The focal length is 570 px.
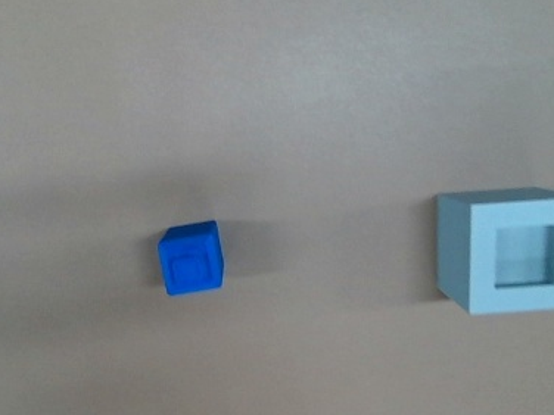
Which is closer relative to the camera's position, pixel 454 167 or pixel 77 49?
pixel 77 49

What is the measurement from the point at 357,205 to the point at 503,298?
0.15 meters

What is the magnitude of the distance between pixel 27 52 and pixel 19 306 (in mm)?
231

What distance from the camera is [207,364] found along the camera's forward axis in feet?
1.75

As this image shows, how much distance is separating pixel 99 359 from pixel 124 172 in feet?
0.60

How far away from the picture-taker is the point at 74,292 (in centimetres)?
51.9

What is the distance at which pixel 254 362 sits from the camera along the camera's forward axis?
1.763ft

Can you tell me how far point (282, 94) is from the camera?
50.7 cm

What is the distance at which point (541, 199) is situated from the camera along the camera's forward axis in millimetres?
460

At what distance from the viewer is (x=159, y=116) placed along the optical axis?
0.50 metres

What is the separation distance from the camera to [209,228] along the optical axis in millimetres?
480

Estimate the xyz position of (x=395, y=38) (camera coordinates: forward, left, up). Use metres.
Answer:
(0.507, -0.101, 0.145)

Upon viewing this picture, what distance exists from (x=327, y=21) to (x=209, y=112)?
5.02 inches

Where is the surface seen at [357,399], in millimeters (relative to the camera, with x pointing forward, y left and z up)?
(549, -78, -189)

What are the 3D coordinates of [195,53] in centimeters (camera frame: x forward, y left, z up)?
(49.8, 7.1, 13.2)

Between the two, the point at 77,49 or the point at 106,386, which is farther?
the point at 106,386

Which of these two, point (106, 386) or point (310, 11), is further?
point (106, 386)

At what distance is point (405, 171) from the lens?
52.2 centimetres

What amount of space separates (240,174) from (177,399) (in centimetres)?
22.8

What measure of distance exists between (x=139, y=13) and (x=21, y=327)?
307 mm

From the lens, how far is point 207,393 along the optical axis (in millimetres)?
539
